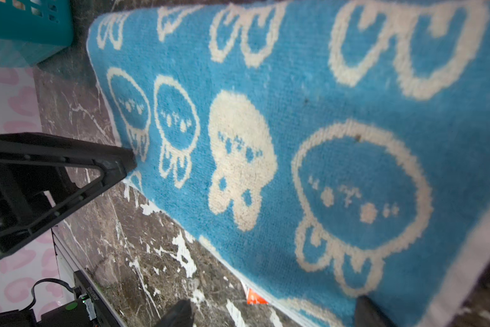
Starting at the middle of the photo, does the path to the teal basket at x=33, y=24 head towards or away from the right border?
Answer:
away from
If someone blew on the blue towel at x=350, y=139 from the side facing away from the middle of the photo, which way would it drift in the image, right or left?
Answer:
left
